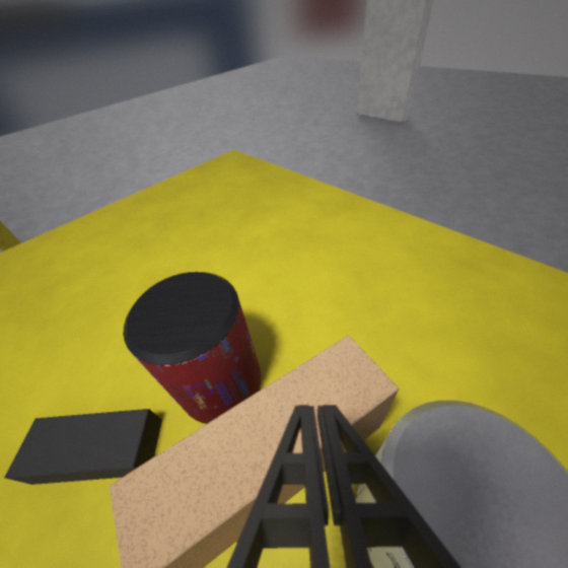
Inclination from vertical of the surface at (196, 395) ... 0°
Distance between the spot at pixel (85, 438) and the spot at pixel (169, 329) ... 123mm
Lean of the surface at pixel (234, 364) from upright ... 0°
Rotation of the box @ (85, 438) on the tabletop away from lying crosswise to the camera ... 3°
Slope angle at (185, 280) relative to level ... 0°
